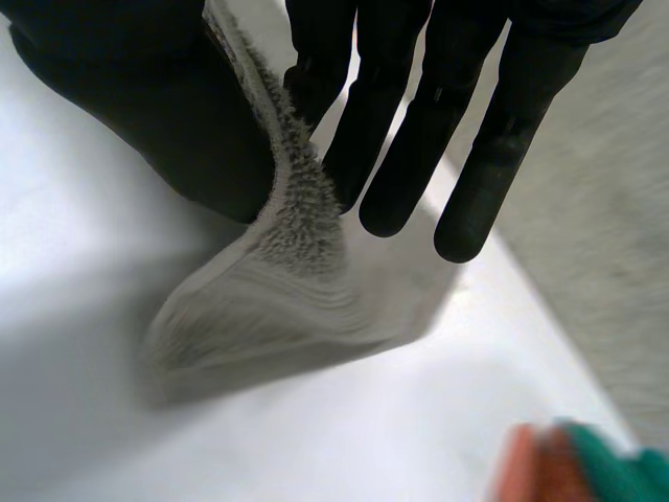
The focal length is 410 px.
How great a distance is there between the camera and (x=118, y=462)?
0.470 feet

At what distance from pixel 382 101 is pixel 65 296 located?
0.136 m

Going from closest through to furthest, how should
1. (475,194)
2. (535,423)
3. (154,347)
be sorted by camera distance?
1. (475,194)
2. (154,347)
3. (535,423)

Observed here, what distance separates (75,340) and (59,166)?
7.5cm

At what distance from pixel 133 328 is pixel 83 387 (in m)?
0.027

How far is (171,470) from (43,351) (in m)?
0.063

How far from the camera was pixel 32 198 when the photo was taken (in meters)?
0.163

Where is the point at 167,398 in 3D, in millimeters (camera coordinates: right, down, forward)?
(-64, 59, 161)

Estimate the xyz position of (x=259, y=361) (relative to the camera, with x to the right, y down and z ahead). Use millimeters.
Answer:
(-33, 52, 189)

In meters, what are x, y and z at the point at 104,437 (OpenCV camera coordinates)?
(-0.080, 0.067, 0.144)

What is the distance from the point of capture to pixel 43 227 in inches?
6.31

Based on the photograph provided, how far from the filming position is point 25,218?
0.158m

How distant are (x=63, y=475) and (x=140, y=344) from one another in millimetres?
48

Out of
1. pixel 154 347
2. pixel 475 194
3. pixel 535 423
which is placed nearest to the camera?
pixel 475 194

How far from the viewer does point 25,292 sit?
0.148m

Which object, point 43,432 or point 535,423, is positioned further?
point 535,423

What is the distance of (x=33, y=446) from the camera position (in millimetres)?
132

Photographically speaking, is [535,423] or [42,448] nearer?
[42,448]

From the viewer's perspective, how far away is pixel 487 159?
0.120m

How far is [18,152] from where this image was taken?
16.7 cm

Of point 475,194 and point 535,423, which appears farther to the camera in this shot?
point 535,423

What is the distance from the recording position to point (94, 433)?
0.143 metres

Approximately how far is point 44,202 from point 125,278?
0.044m
